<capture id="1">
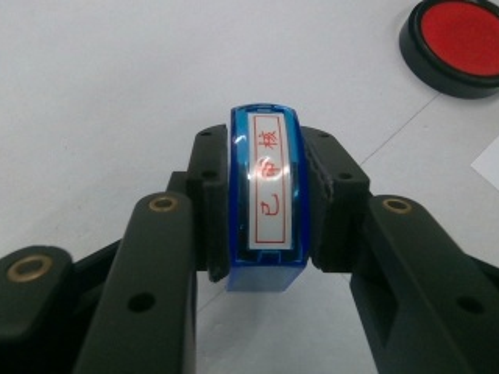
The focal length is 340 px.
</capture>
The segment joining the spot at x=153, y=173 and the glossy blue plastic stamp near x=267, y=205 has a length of 8.7 centimetres.
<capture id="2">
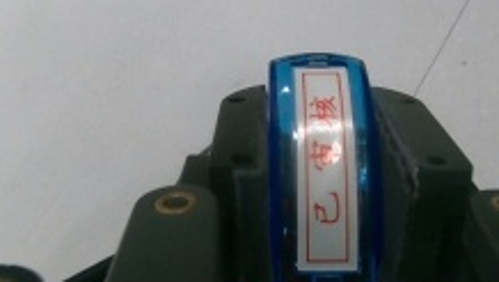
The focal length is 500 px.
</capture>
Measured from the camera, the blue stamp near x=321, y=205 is 9.0 centimetres away.
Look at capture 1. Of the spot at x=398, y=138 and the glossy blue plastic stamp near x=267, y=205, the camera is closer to the glossy blue plastic stamp near x=267, y=205.
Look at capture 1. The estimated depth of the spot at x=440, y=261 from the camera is 6.4 centimetres.
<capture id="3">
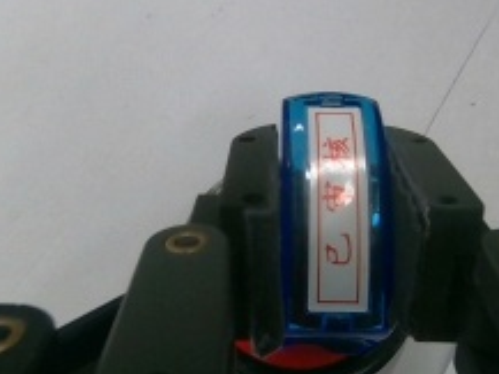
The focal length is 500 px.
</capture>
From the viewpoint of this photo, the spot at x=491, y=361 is 7.3 centimetres away.
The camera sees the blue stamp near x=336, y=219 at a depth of 9.1 centimetres.
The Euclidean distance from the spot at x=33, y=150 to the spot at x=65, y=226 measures 2.9 centimetres.
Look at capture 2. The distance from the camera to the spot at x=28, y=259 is 15.0 centimetres.
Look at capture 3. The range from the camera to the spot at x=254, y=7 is 18.8 centimetres.
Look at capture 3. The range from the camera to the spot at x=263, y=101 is 17.2 centimetres.
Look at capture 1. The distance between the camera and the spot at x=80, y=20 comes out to 18.7 centimetres.
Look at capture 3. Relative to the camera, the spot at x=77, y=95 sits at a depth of 17.4 centimetres.
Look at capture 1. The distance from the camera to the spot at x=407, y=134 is 18.2 centimetres.
